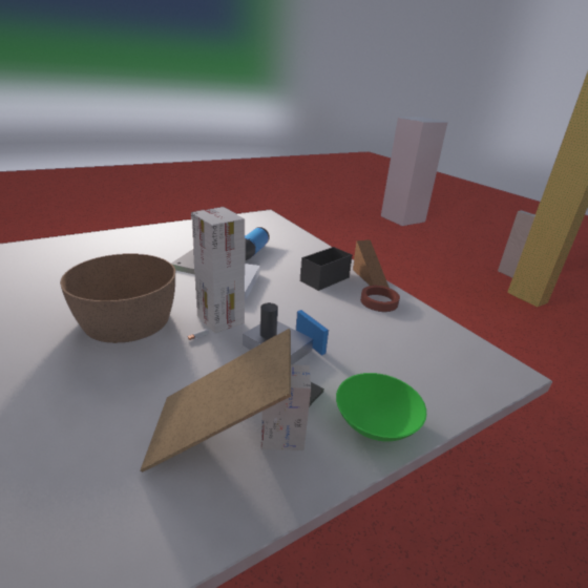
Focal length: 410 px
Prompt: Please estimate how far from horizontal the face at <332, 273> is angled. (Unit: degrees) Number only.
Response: 90

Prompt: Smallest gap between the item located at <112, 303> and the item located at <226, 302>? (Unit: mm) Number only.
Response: 40

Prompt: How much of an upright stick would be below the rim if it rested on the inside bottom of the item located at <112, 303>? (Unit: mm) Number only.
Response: 110

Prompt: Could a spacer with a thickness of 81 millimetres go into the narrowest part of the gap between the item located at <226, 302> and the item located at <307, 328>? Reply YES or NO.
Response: YES

